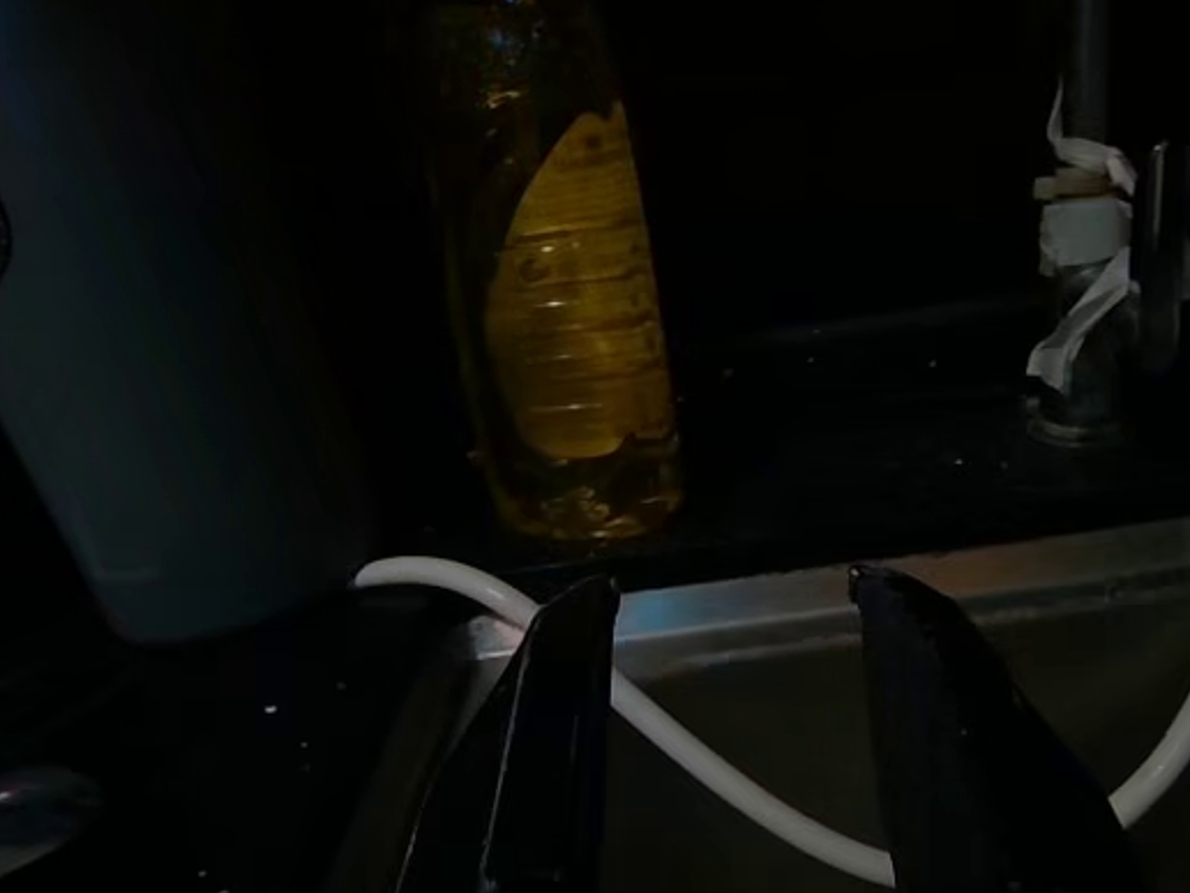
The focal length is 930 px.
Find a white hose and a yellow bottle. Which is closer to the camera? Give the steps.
White hose: at (842, 854), depth: about 31.3 cm
Yellow bottle: at (552, 284), depth: about 35.0 cm
Depths: 31.3 < 35.0
Closer to the camera: white hose
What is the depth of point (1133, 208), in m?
0.298
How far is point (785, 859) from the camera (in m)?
0.335
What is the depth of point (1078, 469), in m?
0.353
